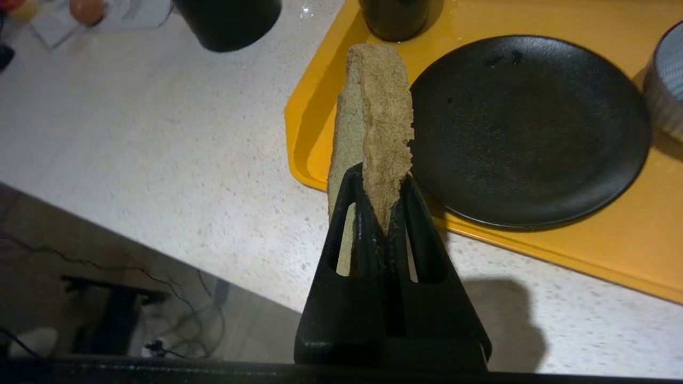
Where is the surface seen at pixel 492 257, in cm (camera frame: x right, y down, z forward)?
(11.9, 5.3, 27.5)

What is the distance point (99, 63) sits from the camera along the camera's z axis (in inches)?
19.96

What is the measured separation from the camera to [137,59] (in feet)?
1.61

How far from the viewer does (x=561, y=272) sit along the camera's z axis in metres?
0.26

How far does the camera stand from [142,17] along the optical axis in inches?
20.79

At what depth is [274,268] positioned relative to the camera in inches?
12.40

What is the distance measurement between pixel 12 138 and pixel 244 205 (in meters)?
0.40

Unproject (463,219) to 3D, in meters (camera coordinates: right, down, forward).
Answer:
(0.101, 0.023, 0.288)

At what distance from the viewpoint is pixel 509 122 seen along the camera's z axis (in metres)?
0.30

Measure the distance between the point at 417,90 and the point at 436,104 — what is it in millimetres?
23

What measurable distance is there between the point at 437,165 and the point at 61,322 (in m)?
1.62

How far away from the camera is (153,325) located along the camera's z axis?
4.092 ft

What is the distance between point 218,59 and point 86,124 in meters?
0.20

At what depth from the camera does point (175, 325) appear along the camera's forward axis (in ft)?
4.07

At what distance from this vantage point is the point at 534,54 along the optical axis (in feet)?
1.03

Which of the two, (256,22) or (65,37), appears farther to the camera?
(65,37)

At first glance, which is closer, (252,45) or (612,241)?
(612,241)

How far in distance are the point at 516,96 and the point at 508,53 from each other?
4.7cm

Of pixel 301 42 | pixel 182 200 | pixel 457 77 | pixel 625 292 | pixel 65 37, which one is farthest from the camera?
pixel 65 37

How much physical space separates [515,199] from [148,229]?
362mm

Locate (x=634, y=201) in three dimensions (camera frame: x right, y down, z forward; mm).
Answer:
(227, 7, 265)

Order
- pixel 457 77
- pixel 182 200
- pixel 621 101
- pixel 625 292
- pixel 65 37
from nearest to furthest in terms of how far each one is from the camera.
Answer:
pixel 625 292, pixel 621 101, pixel 457 77, pixel 182 200, pixel 65 37
